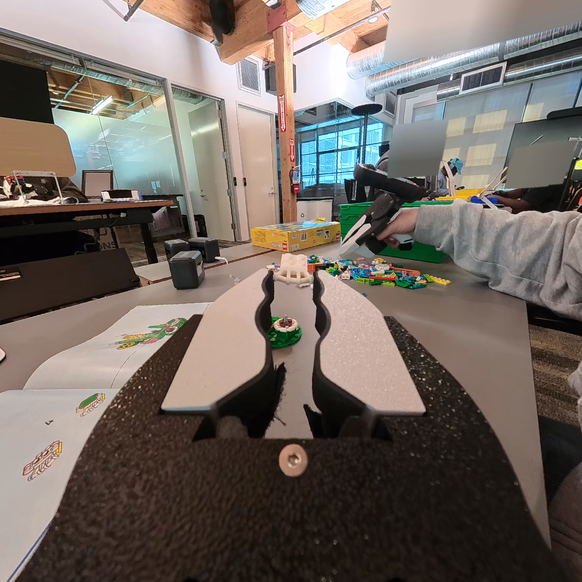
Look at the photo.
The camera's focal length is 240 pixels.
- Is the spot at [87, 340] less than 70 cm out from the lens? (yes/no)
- Yes
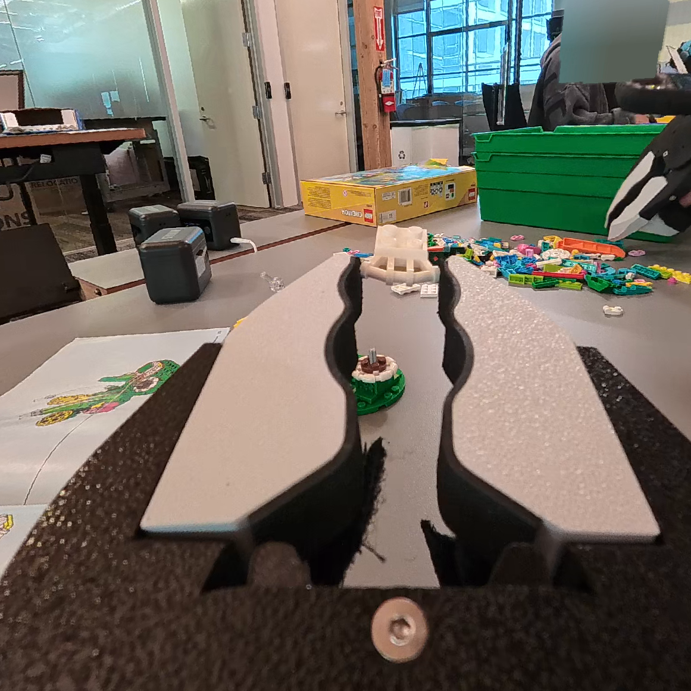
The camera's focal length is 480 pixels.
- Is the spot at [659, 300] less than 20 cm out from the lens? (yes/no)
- No
